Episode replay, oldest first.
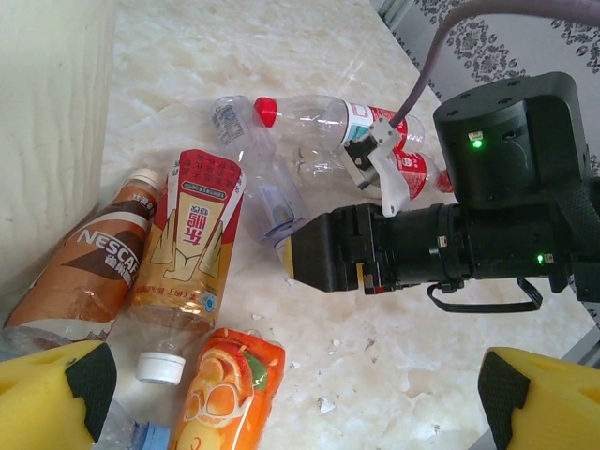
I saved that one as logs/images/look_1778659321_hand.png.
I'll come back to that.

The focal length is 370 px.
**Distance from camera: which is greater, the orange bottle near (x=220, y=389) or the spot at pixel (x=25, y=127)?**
The orange bottle near (x=220, y=389).

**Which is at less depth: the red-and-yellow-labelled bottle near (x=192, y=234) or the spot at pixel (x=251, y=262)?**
The red-and-yellow-labelled bottle near (x=192, y=234).

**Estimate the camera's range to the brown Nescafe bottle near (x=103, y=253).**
24.7cm.

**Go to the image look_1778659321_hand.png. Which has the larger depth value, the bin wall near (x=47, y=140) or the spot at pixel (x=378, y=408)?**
The spot at pixel (x=378, y=408).

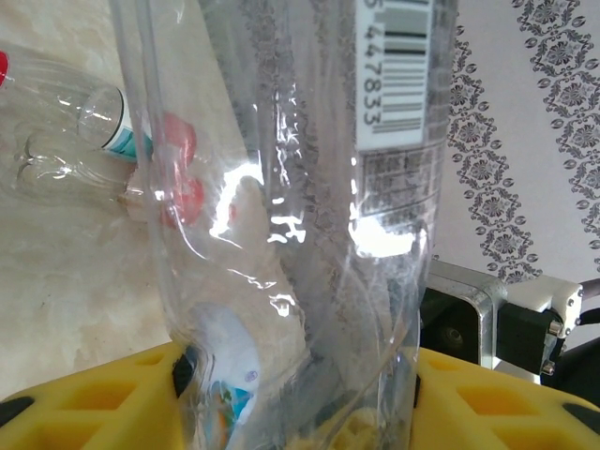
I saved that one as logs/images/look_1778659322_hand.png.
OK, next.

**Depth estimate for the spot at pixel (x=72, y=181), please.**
33.2cm.

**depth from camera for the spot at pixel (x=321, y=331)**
7.4cm.

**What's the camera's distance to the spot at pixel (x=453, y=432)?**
6.0cm.

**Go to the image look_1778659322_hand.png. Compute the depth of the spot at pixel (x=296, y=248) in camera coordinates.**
7.4cm.

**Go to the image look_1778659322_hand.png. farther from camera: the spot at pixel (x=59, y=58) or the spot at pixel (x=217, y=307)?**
The spot at pixel (x=59, y=58).

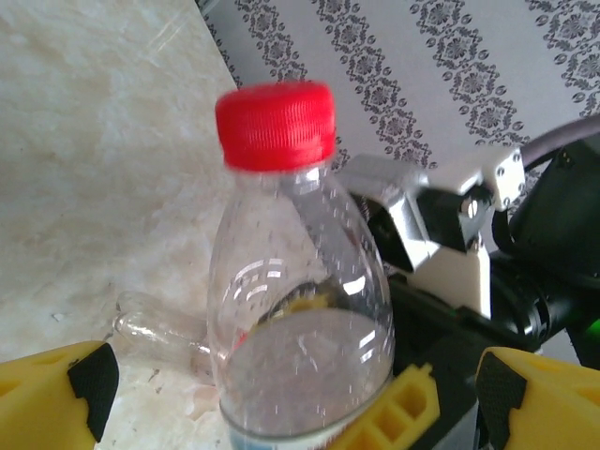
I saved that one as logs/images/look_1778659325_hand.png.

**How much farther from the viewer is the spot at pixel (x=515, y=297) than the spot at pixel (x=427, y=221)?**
4.1cm.

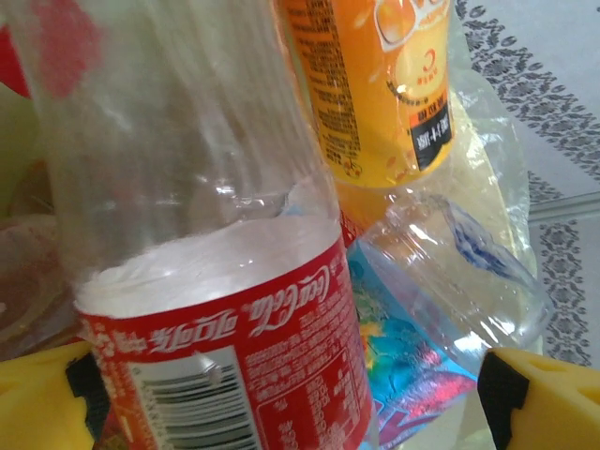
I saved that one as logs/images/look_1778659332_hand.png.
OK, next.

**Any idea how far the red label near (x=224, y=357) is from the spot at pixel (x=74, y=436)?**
4.3cm.

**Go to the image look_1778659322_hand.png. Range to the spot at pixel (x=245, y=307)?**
7.6cm.

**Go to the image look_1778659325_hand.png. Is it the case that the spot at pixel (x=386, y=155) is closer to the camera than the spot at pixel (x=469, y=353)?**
Nope.

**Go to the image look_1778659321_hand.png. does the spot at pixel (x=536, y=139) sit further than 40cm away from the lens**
Nope.

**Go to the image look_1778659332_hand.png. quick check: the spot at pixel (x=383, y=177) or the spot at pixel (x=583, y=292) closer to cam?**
The spot at pixel (x=383, y=177).

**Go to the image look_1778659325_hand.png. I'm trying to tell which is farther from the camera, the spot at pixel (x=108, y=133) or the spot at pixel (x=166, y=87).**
The spot at pixel (x=166, y=87).

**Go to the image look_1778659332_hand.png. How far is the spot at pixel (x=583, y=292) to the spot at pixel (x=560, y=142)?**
32.8cm.

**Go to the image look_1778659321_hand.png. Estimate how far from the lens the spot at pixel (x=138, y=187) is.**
30.6cm.

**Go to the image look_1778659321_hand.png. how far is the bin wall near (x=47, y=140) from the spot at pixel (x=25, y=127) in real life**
2.0cm.

